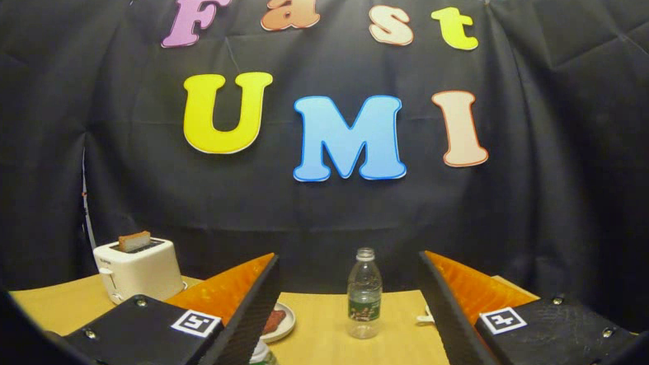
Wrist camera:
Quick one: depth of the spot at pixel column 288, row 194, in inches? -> About 28.8 in from the camera.
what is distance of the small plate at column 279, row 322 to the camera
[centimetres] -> I'd estimate 42.5 cm.
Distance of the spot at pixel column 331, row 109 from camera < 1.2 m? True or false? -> true
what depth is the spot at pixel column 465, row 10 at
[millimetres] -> About 766 mm.
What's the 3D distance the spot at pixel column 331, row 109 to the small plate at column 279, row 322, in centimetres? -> 63.0 cm or so.
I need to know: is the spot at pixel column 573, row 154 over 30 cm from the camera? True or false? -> true
